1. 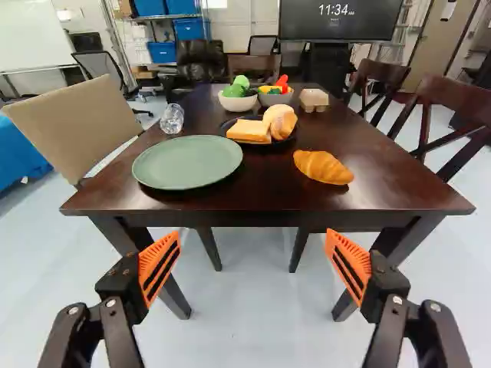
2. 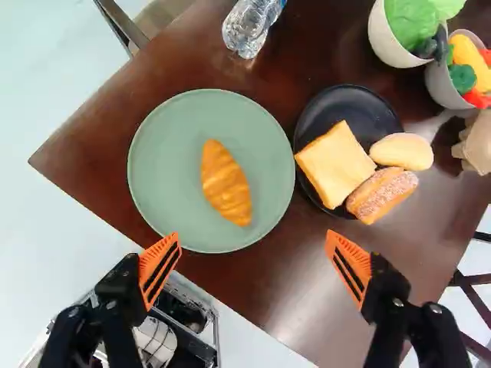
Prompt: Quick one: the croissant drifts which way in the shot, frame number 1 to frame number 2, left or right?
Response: left

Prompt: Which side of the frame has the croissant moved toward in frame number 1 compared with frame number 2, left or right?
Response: right

